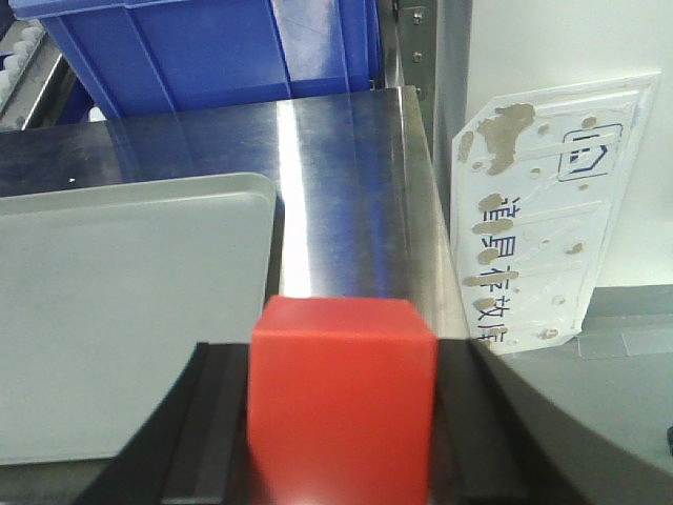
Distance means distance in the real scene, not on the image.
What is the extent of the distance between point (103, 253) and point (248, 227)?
11.8 centimetres

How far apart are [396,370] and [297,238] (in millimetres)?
318

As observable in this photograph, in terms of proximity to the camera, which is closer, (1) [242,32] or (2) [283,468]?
(2) [283,468]

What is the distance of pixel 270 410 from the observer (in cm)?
9.3

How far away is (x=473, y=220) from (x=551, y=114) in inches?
8.37

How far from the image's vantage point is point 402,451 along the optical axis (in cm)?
9.6

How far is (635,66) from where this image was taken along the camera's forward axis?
0.757 meters

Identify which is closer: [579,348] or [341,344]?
[341,344]

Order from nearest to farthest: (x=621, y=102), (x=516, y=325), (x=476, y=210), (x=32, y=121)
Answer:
(x=32, y=121)
(x=621, y=102)
(x=476, y=210)
(x=516, y=325)

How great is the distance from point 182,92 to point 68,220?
200mm

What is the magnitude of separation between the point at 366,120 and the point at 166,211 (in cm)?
21.0

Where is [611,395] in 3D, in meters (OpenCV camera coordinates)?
(0.571, 0.334, 1.099)

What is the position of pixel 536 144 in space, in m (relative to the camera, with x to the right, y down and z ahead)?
(0.311, -0.143, 0.822)

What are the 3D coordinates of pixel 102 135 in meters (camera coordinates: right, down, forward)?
(-0.254, -0.109, 0.563)

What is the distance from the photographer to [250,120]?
1.785ft

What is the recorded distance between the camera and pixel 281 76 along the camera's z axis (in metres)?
0.563

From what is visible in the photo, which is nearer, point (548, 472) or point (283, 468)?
point (548, 472)

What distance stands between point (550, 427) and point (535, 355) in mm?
1199

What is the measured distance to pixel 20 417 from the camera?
32.7cm

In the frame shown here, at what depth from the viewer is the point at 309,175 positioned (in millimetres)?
465

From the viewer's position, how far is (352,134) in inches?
19.77

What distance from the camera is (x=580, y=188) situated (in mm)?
882

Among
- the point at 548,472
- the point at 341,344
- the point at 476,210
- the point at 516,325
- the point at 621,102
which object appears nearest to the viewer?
the point at 548,472
